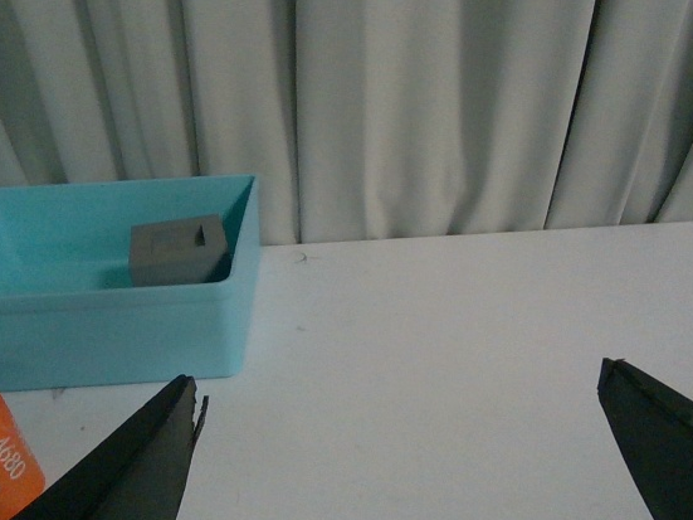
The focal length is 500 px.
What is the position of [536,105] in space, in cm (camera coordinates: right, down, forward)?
(21.1, -17.2, 55.9)

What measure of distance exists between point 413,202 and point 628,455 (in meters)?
0.549

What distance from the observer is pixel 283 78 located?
21.36 inches

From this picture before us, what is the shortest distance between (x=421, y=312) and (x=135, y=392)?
28.1 centimetres

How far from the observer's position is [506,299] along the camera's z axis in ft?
1.748

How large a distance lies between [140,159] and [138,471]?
550mm

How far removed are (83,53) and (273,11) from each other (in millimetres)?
202

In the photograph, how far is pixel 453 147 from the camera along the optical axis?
0.599m

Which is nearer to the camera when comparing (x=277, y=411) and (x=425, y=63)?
(x=277, y=411)

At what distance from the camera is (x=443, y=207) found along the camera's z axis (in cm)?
64.1

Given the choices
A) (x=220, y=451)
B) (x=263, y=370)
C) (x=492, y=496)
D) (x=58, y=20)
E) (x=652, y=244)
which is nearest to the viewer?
(x=492, y=496)

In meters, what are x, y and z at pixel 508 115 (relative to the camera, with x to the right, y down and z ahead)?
(0.181, -0.162, 0.563)

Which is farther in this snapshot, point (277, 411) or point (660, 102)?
point (660, 102)

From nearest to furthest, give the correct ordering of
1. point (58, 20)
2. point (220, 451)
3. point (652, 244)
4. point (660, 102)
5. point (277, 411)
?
point (220, 451) < point (277, 411) < point (58, 20) < point (660, 102) < point (652, 244)

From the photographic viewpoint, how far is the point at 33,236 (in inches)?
23.08

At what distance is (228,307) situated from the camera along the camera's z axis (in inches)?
15.40

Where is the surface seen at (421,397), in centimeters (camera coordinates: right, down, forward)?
(6.3, 11.4, 41.6)

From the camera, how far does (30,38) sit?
48.5 cm

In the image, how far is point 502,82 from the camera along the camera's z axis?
0.542m

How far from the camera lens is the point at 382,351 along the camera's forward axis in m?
0.465

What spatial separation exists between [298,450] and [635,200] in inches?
21.71

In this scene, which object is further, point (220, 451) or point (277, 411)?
point (277, 411)

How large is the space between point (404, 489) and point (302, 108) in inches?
15.42
